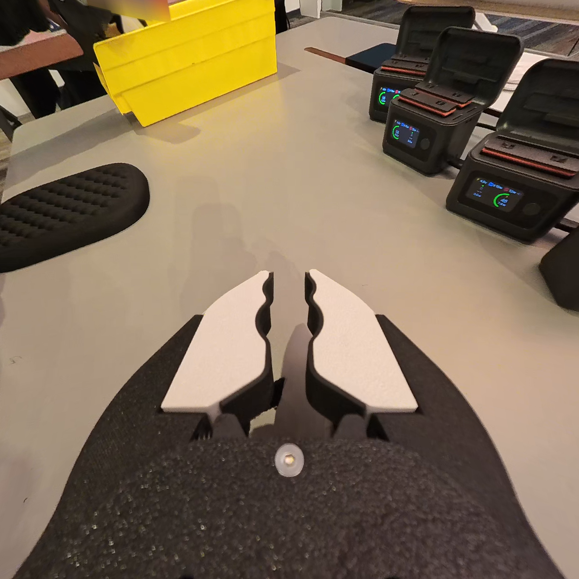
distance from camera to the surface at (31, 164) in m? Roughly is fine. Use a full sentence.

The range from the camera to the surface at (31, 164) is 0.38 m.

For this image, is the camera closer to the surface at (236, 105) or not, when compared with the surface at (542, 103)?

No

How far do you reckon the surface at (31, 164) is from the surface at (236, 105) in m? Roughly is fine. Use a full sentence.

The Euclidean distance from the surface at (31, 164) to the surface at (236, 105) measures 0.34 m.

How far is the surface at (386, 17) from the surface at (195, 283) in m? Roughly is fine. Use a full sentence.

From the surface at (386, 17) to the surface at (195, 283) it is 4.15 m.

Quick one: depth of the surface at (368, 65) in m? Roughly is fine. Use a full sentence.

The depth at the surface at (368, 65) is 0.42 m.

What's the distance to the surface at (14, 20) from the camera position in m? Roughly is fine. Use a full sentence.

Looking through the camera, the surface at (14, 20) is about 0.31 m away.

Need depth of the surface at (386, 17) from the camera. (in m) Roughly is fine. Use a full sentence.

Along the camera's viewing axis, the surface at (386, 17) is 2.75 m out.

